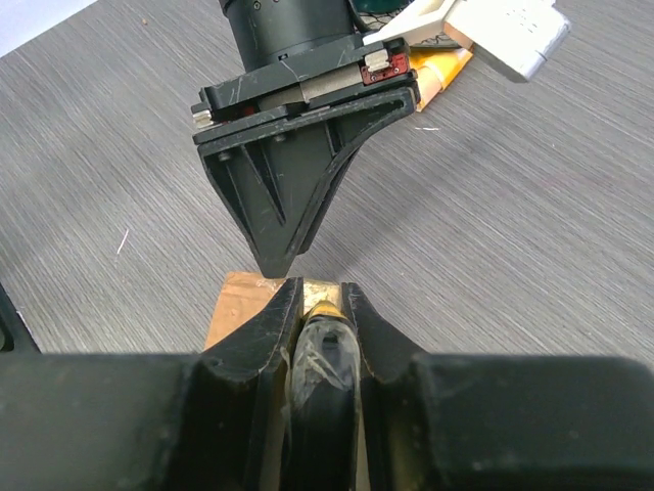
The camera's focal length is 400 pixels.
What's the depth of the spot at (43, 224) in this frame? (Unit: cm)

36.3

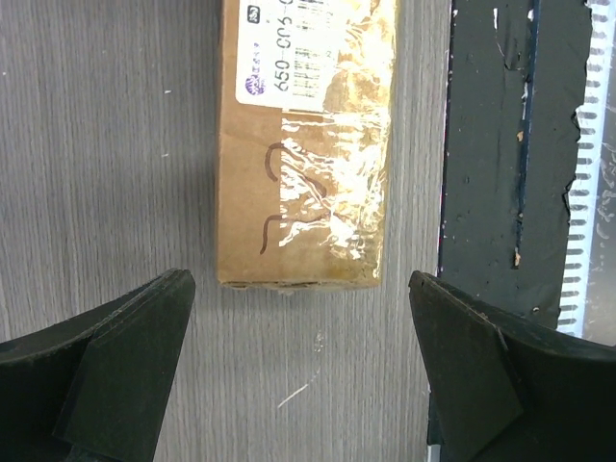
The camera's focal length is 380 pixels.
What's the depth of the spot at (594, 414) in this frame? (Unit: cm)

5.7

